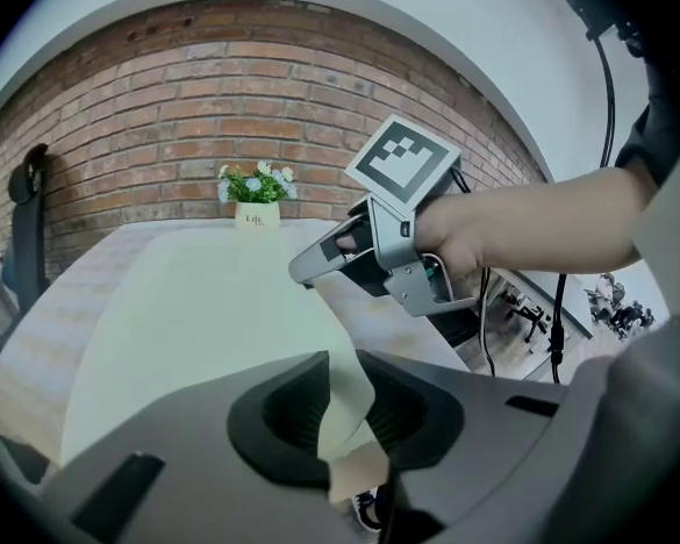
Q1. What's the distance to the surface at (453, 277) from the camera position? Roughly is fine.
A1. About 0.14 m.

Q2. Is the surface at (350, 293) further back in the scene than the surface at (174, 229)?
A2. Nope.

Q3. Work out how far the surface at (399, 272) is from the surface at (403, 152). Roughly is fine.
A3. About 0.09 m.

Q4. Could you estimate how far the surface at (491, 205) is from the camera? Roughly is fine.
A4. About 0.10 m.

Q5. please estimate depth for the surface at (403, 152)
Roughly is fine.
A5. About 0.11 m.

